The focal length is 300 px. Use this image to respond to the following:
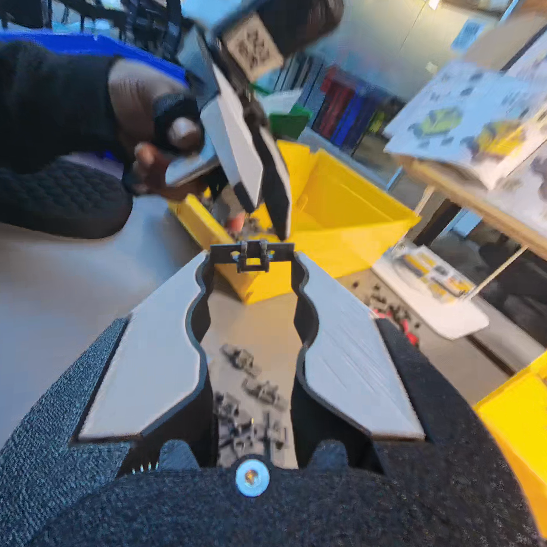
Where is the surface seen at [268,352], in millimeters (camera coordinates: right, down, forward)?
(-6, 74, 278)

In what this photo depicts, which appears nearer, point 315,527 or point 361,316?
point 315,527

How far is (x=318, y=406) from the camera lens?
69mm

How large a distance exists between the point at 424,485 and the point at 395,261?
0.516 metres

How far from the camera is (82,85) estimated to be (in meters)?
0.214

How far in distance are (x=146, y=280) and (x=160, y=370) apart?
0.760 ft

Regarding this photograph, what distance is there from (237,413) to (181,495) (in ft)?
0.606

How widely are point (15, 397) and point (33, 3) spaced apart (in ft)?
9.585

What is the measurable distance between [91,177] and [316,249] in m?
0.272

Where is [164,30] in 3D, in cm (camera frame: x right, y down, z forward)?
(-128.5, -282.4, 354.6)

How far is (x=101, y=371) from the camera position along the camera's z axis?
0.072m

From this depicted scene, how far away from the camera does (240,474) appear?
51 mm

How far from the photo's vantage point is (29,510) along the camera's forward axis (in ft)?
0.153

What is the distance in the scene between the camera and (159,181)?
22.2cm

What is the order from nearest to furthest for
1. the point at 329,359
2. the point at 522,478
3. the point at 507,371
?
the point at 329,359
the point at 522,478
the point at 507,371

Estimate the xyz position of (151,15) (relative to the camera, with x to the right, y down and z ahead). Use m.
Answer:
(-1.408, -2.938, 3.470)

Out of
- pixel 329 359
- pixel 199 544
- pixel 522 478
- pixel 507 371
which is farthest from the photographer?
pixel 507 371

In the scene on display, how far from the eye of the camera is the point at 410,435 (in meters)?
0.063

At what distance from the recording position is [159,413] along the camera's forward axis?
6.3cm

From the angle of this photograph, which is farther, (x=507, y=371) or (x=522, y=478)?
(x=507, y=371)

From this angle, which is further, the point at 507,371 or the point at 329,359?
the point at 507,371

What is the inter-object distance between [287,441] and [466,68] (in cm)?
54.0

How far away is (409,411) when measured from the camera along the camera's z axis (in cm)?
6.7
